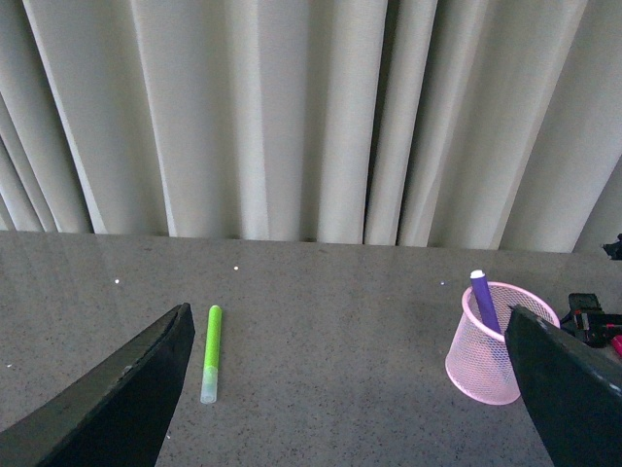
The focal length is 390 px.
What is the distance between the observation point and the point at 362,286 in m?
0.565

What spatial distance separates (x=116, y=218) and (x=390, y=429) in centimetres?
53.0

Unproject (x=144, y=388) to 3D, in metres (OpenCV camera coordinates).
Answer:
(-0.033, 0.029, 0.076)

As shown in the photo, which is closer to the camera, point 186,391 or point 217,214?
point 186,391

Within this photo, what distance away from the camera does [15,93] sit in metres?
0.514

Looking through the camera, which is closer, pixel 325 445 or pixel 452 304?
pixel 325 445

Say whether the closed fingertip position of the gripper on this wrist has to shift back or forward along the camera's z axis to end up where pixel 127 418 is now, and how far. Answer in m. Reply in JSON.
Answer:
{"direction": "back", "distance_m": 0.031}

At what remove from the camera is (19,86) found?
20.18 inches

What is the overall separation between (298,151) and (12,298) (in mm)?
440

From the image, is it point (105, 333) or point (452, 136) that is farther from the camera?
point (452, 136)

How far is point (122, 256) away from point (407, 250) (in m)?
0.461

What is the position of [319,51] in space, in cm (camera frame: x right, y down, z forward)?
(1.1, -25.6, 52.6)

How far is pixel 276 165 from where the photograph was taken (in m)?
0.584

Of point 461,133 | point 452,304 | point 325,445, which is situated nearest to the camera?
point 325,445

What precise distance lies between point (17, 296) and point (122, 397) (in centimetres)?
57.3

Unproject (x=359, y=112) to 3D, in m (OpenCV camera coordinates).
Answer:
(0.067, -0.175, 0.536)

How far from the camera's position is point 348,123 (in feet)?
1.796

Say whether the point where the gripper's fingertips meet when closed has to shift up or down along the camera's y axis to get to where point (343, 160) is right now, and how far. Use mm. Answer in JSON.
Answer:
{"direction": "up", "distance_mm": 139}

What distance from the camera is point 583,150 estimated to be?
586mm

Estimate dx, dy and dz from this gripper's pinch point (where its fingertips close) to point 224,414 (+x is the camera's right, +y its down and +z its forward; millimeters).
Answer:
(-94, 150, 274)

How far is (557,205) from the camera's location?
0.646m

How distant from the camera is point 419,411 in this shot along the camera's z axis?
39.1 cm

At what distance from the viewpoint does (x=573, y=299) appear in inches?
18.96

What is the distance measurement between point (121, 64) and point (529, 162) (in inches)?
25.30

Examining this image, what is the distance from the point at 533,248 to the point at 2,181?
89.4 cm

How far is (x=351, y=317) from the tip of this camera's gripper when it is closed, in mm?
416

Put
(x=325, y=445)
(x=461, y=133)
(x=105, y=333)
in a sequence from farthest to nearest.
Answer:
(x=461, y=133) → (x=105, y=333) → (x=325, y=445)
